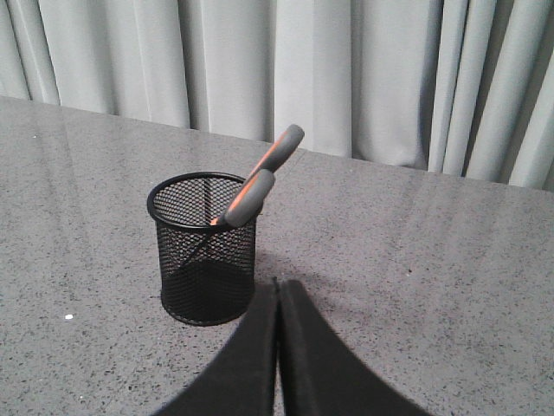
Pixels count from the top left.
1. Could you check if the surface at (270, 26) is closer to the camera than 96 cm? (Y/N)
Y
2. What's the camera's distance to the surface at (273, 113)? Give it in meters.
0.707 m
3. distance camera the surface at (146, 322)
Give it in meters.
0.344 m
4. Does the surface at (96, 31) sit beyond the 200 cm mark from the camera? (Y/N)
N
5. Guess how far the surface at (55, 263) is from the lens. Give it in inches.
15.9 in
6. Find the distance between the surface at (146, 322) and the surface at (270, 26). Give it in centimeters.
48.1 cm
